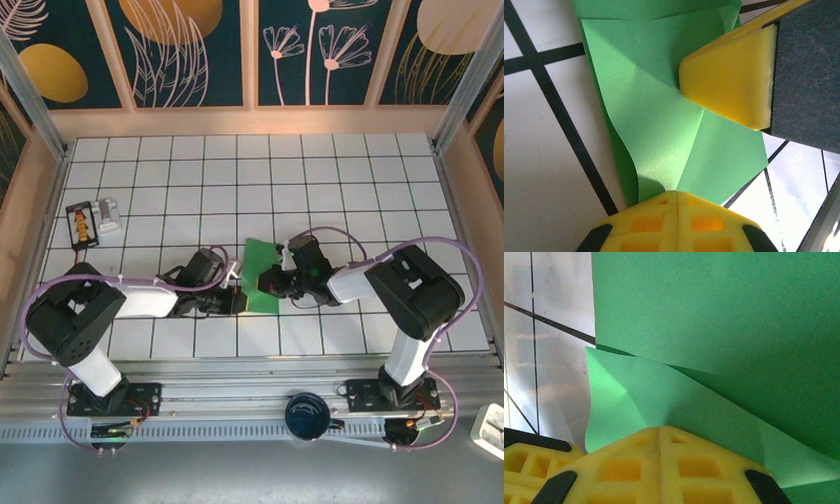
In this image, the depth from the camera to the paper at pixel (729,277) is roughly 7.1 cm.
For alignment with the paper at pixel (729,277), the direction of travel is right.
